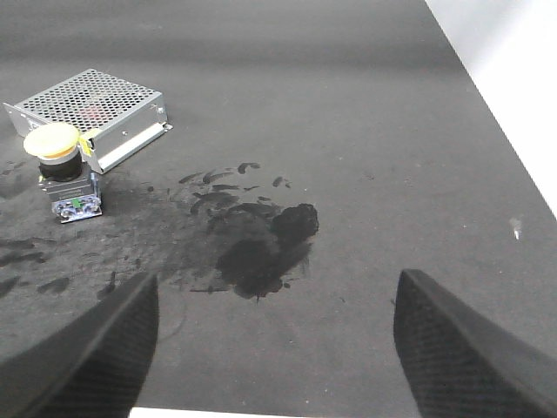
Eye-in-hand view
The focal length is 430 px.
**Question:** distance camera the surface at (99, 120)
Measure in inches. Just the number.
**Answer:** 16.2

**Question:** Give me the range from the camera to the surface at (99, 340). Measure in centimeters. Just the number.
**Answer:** 8.3

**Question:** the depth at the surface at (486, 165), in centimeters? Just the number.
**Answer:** 42.0

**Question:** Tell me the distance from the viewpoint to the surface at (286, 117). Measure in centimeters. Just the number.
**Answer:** 48.8

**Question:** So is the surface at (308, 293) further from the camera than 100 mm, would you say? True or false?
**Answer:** true

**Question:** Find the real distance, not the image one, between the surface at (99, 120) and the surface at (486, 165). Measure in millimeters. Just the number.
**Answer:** 374

